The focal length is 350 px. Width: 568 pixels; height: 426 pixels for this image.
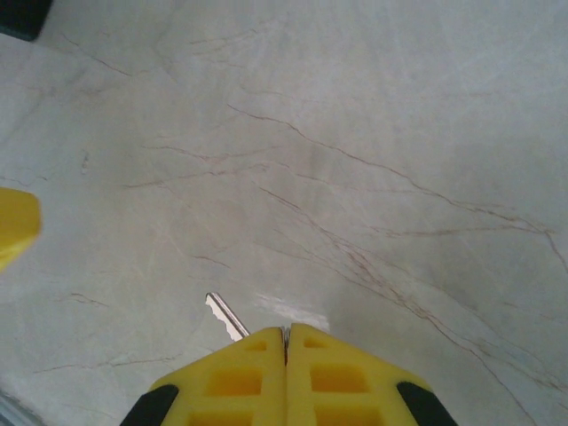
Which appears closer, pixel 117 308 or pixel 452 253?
pixel 452 253

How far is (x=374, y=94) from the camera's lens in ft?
0.338

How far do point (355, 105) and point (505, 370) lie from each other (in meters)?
0.085

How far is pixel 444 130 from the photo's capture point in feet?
0.310

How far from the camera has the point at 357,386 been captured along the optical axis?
0.071 meters

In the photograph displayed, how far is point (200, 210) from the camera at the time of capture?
14.0 cm

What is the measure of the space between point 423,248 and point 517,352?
0.035m

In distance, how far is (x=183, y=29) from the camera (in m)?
0.138

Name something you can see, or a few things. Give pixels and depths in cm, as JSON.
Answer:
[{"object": "pale veined tabletop", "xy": [399, 133], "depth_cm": 10.0}, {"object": "key", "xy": [227, 318], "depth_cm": 13.8}]

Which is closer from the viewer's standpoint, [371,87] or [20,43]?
[371,87]

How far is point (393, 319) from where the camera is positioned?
105 mm

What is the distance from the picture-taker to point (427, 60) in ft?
0.312

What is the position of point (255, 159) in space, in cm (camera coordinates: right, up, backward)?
(-0.9, 2.0, -12.6)

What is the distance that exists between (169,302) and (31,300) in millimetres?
124

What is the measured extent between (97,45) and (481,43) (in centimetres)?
16.3

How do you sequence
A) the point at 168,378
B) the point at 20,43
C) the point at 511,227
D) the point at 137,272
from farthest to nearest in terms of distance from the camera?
the point at 20,43
the point at 137,272
the point at 511,227
the point at 168,378

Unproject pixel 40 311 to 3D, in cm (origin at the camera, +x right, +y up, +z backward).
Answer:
(-14.7, -6.0, -21.2)

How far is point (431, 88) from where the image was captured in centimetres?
9.5
